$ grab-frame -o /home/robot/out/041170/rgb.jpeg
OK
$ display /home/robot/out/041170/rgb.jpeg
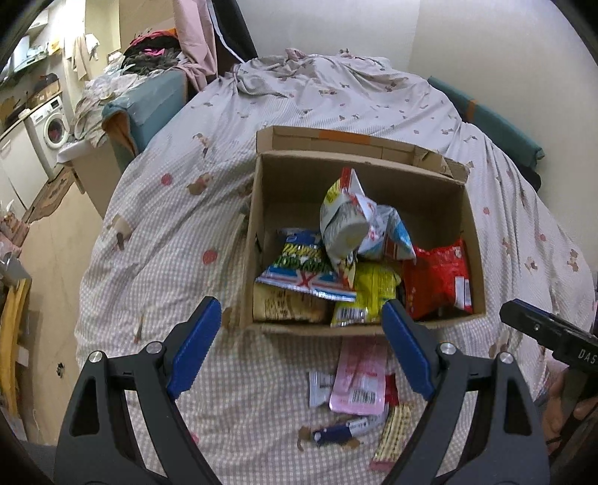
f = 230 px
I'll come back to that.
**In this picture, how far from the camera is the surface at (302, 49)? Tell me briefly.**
Depth: 106 cm.

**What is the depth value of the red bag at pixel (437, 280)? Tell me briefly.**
Maybe 23 cm.

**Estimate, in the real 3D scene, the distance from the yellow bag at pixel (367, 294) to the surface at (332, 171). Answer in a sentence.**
They're about 15 cm apart.

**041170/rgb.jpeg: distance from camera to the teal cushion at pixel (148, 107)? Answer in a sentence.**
The depth is 35 cm.

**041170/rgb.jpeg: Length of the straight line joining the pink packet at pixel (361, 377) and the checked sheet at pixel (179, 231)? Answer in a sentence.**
My estimate is 33 cm.

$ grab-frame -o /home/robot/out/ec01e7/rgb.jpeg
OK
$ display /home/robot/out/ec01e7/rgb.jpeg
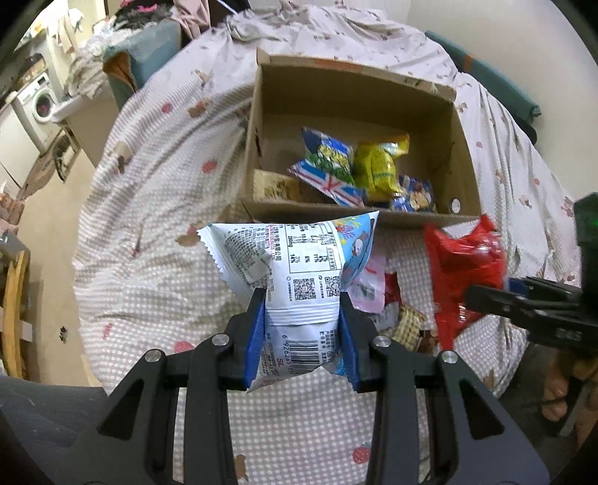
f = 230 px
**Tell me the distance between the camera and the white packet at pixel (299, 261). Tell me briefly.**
10 cm, roughly.

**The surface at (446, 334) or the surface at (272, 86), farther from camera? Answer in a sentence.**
The surface at (272, 86) is the more distant one.

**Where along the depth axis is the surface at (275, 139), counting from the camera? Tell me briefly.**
31 cm, roughly.

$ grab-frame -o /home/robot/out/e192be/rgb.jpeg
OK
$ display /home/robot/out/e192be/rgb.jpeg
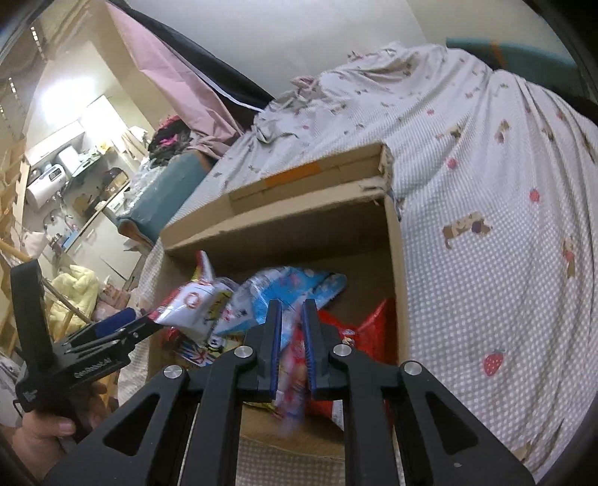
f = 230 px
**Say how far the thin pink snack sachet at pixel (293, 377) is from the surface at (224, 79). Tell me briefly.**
Somewhere around 139 cm.

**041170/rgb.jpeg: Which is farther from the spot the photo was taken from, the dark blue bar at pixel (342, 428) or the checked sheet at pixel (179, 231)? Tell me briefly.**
Farther: the checked sheet

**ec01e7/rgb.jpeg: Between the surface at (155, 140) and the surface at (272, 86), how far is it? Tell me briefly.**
About 22 cm.

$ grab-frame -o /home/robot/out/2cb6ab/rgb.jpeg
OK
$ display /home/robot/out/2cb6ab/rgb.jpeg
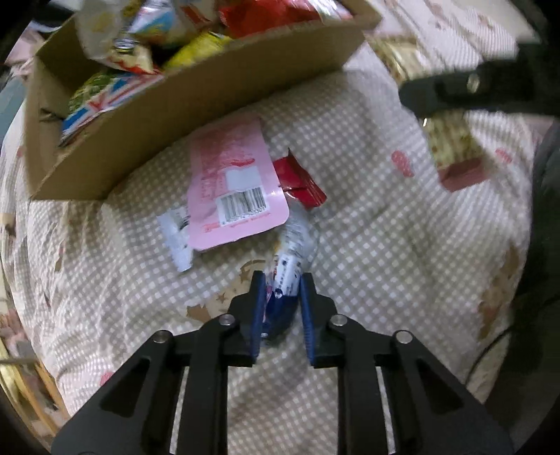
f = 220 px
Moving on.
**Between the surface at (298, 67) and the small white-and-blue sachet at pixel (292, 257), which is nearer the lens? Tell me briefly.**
Looks like the small white-and-blue sachet at pixel (292, 257).

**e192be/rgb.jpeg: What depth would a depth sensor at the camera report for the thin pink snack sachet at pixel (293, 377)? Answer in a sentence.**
It's 17 cm away.

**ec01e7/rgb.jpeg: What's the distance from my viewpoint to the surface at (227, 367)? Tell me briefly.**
Somewhere near 6 cm.

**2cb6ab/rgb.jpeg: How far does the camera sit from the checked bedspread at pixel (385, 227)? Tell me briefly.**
Roughly 13 cm.

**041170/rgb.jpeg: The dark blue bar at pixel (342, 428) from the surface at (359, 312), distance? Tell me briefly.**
Straight line: 14 cm.

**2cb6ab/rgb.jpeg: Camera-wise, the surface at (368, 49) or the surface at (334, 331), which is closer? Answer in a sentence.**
It looks like the surface at (334, 331) is nearer.

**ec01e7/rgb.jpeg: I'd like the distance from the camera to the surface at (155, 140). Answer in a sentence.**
I'd estimate 31 cm.

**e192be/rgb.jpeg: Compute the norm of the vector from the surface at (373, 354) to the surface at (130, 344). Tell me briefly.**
Roughly 19 cm in a straight line.

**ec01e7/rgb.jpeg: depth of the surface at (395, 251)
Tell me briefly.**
27 cm or so.

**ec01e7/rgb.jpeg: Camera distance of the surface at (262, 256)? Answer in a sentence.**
It's roughly 11 cm from the lens.

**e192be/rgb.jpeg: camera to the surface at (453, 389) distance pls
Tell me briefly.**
About 14 cm from the camera.

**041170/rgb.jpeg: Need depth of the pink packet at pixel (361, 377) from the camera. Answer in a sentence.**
The pink packet at pixel (361, 377) sits about 22 cm away.

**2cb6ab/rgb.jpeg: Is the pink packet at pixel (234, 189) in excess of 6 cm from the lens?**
yes

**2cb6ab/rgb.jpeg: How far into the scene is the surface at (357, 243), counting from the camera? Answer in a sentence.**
That's 13 cm.

